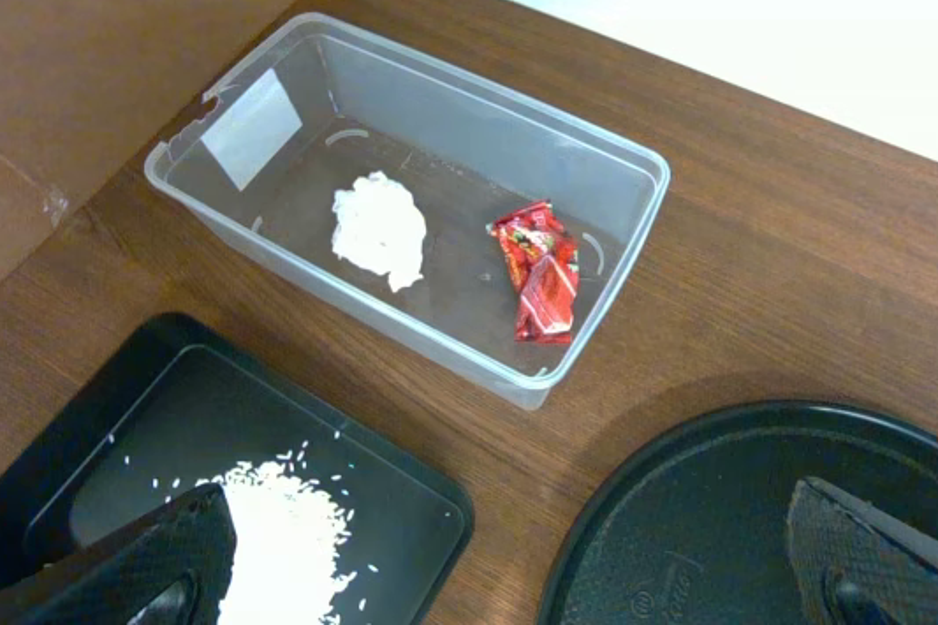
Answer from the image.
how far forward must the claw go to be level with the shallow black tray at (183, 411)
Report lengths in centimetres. about 25.6cm
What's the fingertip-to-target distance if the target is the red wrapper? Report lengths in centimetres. about 34.4cm
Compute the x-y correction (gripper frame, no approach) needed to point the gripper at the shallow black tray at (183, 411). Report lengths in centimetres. left: 23.4cm; down: 16.8cm
